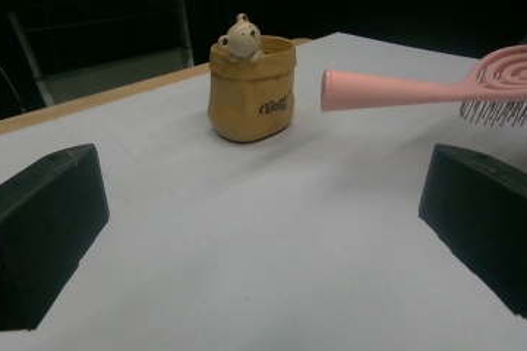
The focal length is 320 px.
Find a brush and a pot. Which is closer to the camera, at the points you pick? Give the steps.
Brush: pixel (450, 91), depth ≈ 21.6 cm
Pot: pixel (252, 91), depth ≈ 26.6 cm
Depths: 21.6 < 26.6
Closer: brush
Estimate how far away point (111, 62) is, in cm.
160.8
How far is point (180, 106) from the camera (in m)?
0.375
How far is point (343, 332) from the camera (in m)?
0.150
